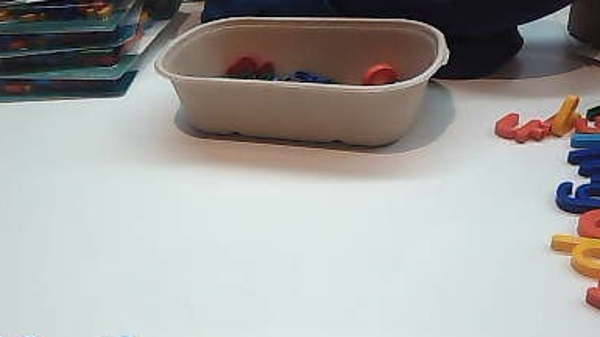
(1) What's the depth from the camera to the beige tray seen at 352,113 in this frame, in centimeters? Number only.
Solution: 42.7
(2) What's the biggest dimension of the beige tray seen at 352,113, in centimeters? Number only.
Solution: 16.0
